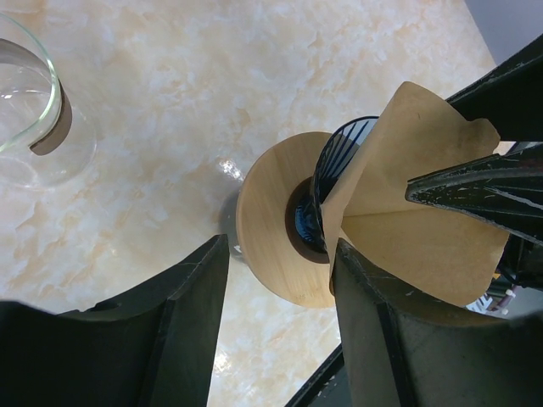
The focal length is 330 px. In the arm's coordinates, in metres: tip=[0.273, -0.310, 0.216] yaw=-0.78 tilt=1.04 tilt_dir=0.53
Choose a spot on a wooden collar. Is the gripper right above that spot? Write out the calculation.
Wooden collar: pixel (267, 225)
Spot straight below the gripper: (240, 245)
Offset right in the picture ≈ 0.018 m
Offset up in the picture ≈ 0.013 m
Picture right, in the arm's axes = (cos(yaw), sin(yaw)) = (cos(-0.78), sin(-0.78)) = (0.711, -0.703)
Picture up, in the arm's axes = (-sin(yaw), cos(yaw)) = (0.703, 0.711)
Move = offset right · picture right + offset up · picture up = 0.018 · (0.711, -0.703) + 0.013 · (0.703, 0.711) = (0.022, -0.003) m
Target = tip + move = (0.273, -0.310) + (0.022, -0.003) = (0.295, -0.313) m
Length of the move = √(0.022² + (-0.003)²) = 0.022 m
Lined up (within 0.02 m)? 0.022 ≥ 0.02, so no
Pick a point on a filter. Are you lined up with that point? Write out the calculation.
Filter: pixel (424, 212)
Spot straight below the gripper: (240, 245)
Offset right in the picture ≈ 0.088 m
Offset up in the picture ≈ 0.018 m
Picture right, in the arm's axes = (cos(yaw), sin(yaw)) = (cos(-0.78), sin(-0.78)) = (0.711, -0.703)
Picture up, in the arm's axes = (-sin(yaw), cos(yaw)) = (0.703, 0.711)
Move = offset right · picture right + offset up · picture up = 0.088 · (0.711, -0.703) + 0.018 · (0.703, 0.711) = (0.075, -0.049) m
Target = tip + move = (0.273, -0.310) + (0.075, -0.049) = (0.348, -0.359) m
Length of the move = √(0.075² + (-0.049)²) = 0.090 m
Lined up (within 0.02 m)? 0.090 ≥ 0.02, so no
